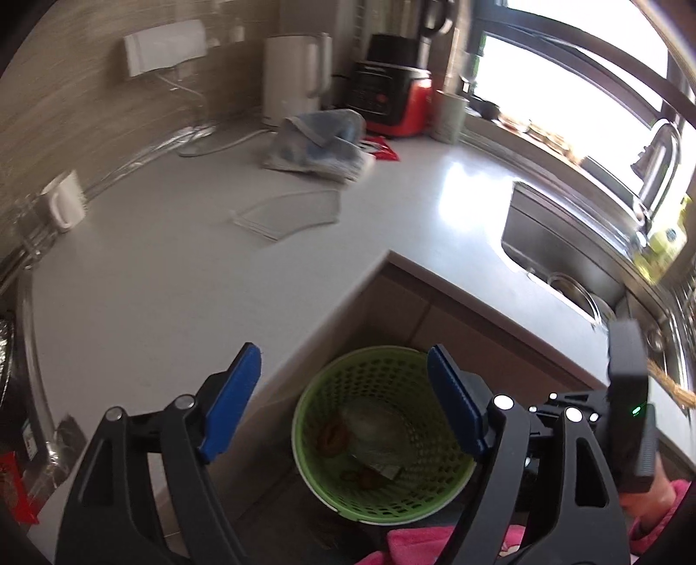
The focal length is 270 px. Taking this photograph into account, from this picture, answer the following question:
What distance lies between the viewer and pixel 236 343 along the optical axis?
0.215 meters

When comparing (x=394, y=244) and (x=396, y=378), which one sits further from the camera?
(x=396, y=378)

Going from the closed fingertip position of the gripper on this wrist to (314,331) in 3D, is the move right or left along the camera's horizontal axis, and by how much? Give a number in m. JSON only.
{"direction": "left", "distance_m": 0.025}

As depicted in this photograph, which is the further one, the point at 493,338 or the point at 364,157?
the point at 364,157

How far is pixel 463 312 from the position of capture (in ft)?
1.007

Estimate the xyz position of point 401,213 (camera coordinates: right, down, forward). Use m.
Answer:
(0.082, -0.099, 0.361)

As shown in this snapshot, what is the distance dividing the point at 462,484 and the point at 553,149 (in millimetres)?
892

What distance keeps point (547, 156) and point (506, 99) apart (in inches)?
10.43

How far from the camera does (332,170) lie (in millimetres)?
391

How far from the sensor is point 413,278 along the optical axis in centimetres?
32.4

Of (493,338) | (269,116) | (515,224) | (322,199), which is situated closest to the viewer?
(493,338)

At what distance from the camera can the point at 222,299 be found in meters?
0.244

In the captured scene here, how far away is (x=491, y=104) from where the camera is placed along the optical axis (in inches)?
21.93

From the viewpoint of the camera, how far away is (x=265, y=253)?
0.946ft

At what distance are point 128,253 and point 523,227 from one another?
0.839m

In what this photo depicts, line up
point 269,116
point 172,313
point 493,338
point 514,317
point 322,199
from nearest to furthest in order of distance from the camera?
point 172,313 < point 514,317 < point 493,338 < point 322,199 < point 269,116

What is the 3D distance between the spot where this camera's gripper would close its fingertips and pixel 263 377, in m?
0.102

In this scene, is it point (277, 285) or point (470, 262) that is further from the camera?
point (470, 262)

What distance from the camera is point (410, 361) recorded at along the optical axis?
1.311 ft

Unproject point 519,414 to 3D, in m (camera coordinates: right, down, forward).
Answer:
(0.055, 0.041, 0.064)

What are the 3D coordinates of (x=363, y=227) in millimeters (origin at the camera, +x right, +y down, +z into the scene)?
(26, -70, 331)

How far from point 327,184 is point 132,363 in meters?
0.356

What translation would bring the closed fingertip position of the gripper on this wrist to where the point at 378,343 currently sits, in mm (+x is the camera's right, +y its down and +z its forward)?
(62, 71, 330)

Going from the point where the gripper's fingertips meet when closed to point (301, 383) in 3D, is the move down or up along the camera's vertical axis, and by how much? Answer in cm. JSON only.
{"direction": "down", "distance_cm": 9.0}

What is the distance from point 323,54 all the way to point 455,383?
61.0 centimetres

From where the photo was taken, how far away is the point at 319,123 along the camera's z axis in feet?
1.343

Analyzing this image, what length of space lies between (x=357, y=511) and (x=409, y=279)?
0.317 meters
